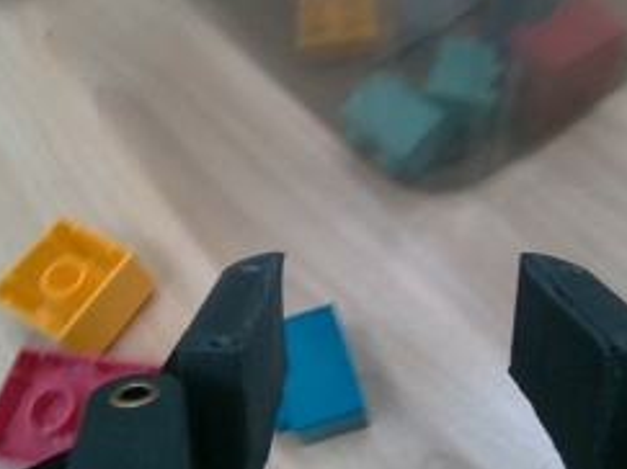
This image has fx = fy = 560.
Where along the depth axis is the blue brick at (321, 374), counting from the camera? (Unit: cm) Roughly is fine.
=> roughly 14 centimeters
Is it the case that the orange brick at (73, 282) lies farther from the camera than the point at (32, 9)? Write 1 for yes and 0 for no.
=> 0
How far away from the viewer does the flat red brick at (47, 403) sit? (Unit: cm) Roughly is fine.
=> roughly 16 centimeters
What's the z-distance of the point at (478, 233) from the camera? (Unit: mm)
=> roughly 178 millimeters
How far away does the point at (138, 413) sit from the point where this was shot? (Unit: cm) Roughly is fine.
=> roughly 7 centimeters
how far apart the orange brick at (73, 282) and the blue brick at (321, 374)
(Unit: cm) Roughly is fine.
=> roughly 8 centimeters
